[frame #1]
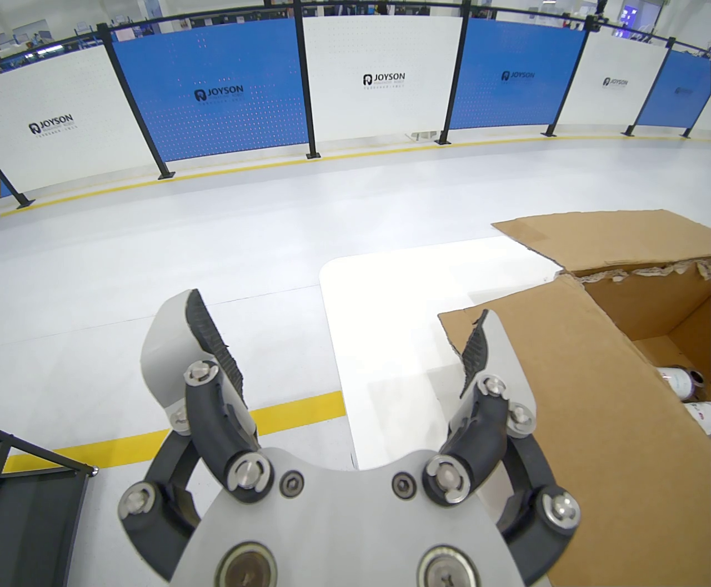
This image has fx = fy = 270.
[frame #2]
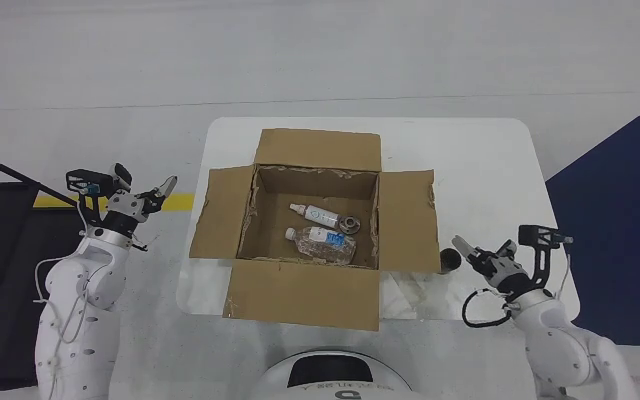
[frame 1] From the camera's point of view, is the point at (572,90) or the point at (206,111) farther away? The point at (572,90).
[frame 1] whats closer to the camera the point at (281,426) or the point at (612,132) The point at (281,426).
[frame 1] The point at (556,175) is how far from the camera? Roughly 2.31 m.
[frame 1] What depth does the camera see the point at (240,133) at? Roughly 2.38 m.
